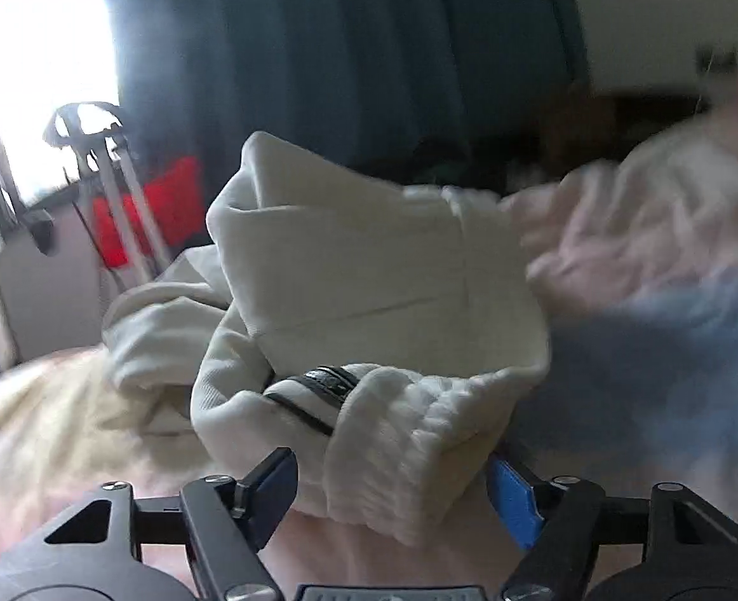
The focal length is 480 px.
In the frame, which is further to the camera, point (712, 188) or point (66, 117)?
point (66, 117)

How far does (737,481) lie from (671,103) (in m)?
1.659

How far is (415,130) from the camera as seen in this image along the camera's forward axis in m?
1.622

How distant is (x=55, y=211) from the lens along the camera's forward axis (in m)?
1.382

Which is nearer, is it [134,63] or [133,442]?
[133,442]

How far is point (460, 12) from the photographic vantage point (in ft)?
5.021

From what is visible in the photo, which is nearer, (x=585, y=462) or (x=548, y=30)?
(x=585, y=462)

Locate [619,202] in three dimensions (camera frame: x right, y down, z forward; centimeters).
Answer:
(30.6, -12.6, 51.7)

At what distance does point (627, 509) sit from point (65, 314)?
1.799 meters

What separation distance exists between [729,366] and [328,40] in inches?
64.06

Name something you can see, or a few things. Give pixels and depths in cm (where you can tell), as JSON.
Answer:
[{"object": "dark curtain", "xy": [323, 15], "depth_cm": 145.7}, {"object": "bright window", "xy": [38, 48]}, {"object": "cream sweatshirt", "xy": [361, 308]}, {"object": "bed", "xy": [7, 461], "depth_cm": 33.4}]

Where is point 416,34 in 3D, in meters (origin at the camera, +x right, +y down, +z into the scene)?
(0.162, -0.973, 1.531)

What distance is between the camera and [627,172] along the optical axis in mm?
568

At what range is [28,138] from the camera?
1.389m

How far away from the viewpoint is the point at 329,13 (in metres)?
1.460

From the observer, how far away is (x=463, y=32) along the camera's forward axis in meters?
1.556

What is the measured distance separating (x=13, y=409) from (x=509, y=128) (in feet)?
5.766

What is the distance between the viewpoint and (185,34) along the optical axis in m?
1.383
